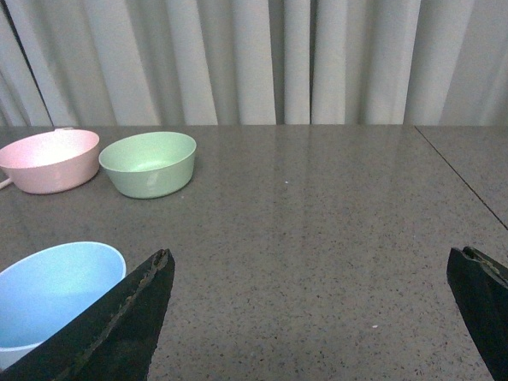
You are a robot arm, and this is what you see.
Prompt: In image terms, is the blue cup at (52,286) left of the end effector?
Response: yes

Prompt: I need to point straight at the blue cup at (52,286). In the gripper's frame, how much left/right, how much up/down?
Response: left 15.6 centimetres, then down 10.5 centimetres

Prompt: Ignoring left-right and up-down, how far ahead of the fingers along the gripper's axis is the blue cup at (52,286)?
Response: 8.3 centimetres

